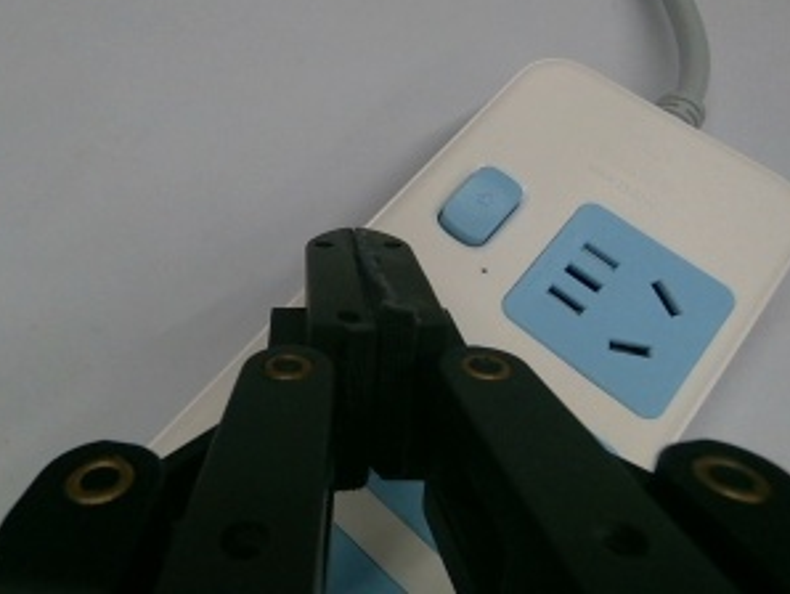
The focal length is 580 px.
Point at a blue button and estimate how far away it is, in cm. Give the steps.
Pixel: (483, 202)
Edges: (461, 185), (500, 225)
Size in pixels = sqrt((500 - 461)^2 + (225 - 185)^2) = 56 px
Physical size: about 1.2 cm
Depth = focal length * physical size / size in pixels = 580 * 1.2 / 56 = 12.4 cm
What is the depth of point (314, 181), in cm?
16.2
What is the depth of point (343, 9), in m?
0.188
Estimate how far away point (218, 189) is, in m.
0.163
